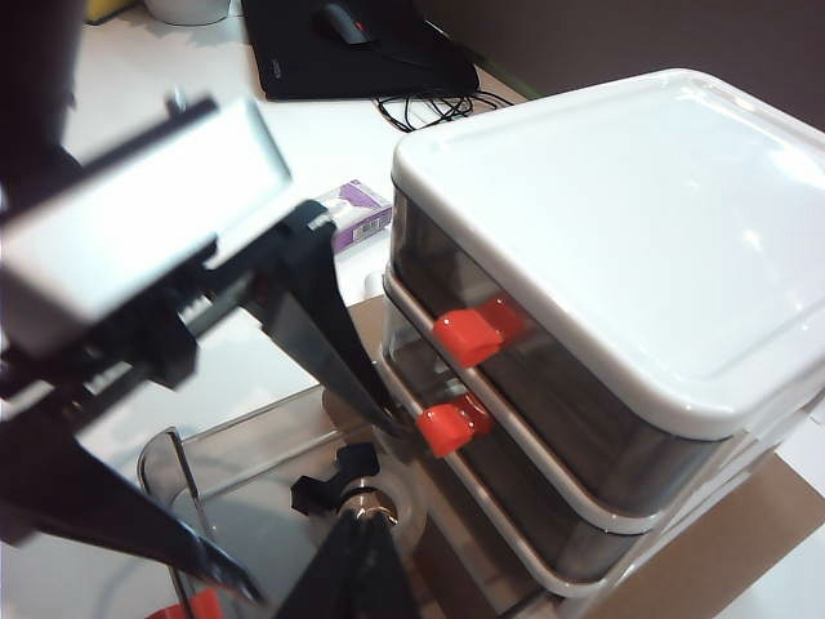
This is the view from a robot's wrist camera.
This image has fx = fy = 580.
Lining up the fingers on the three-tier smoky plastic drawer at (606, 270) means moving them 58 mm right and 8 mm up.
Projected onto the approach axis, the distance from the fingertips to the three-tier smoky plastic drawer at (606, 270) comes to 79 mm.
